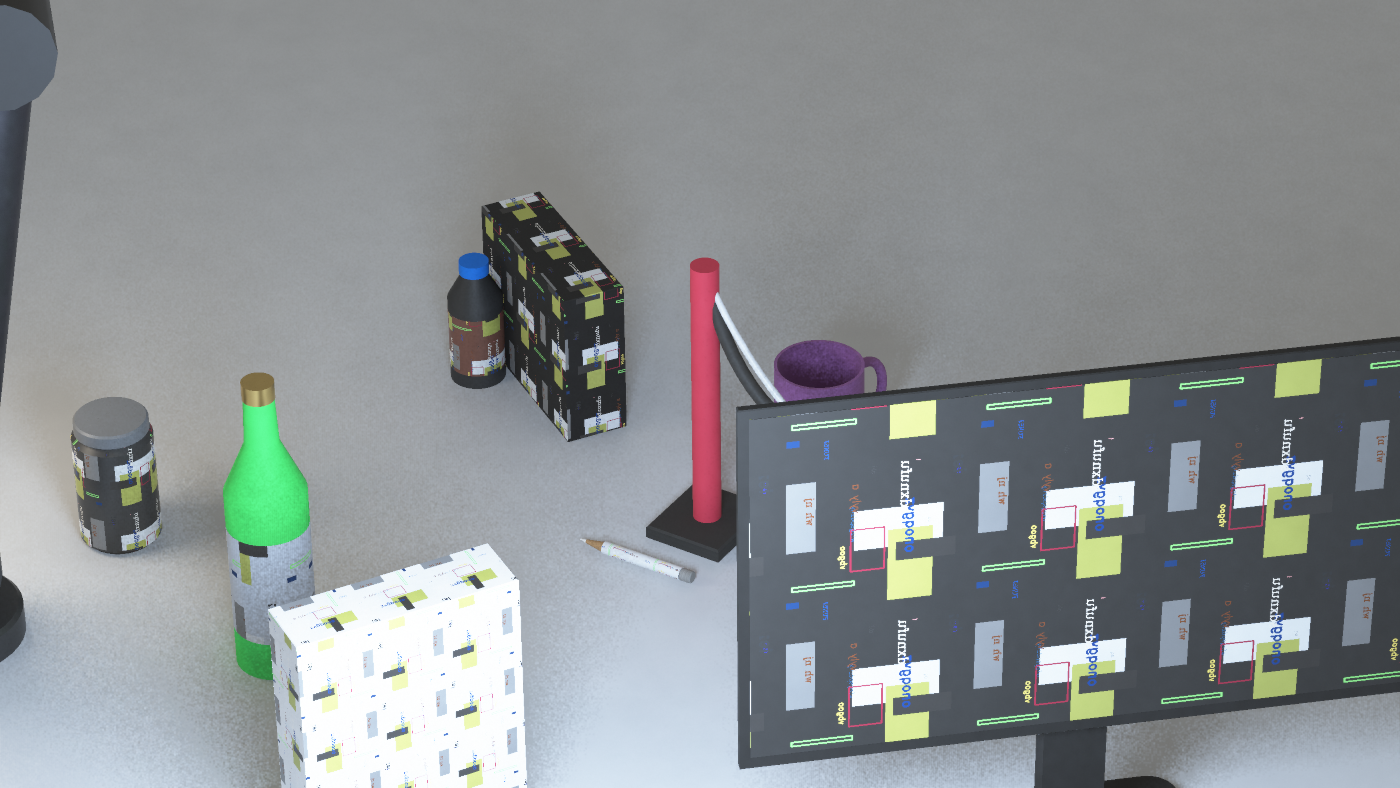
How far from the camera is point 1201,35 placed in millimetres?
5140

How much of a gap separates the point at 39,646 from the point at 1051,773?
0.96m

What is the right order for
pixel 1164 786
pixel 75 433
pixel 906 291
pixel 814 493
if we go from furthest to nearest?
pixel 906 291 → pixel 75 433 → pixel 1164 786 → pixel 814 493

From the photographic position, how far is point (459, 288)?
4505mm

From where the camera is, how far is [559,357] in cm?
443.2

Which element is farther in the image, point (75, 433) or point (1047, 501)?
point (75, 433)

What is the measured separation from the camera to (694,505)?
170.36 inches

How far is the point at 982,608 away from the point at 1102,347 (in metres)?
0.89

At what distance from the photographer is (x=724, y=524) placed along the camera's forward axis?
4.33 m

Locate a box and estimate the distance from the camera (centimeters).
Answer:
(558, 316), 440.5 centimeters

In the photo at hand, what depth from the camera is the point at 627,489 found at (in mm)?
4404

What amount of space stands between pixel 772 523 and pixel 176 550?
85.2cm

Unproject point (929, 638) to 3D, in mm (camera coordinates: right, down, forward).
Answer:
(190, 202, 3774)

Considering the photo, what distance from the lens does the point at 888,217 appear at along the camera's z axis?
481.9 cm

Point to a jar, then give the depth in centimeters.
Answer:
[115, 475], 426.5 centimeters

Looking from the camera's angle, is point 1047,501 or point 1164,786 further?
point 1164,786

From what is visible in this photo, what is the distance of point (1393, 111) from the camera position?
4.99m

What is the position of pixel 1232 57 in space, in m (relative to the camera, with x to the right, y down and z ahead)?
(0.595, -0.376, 5.097)

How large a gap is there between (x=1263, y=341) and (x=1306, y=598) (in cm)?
82.4
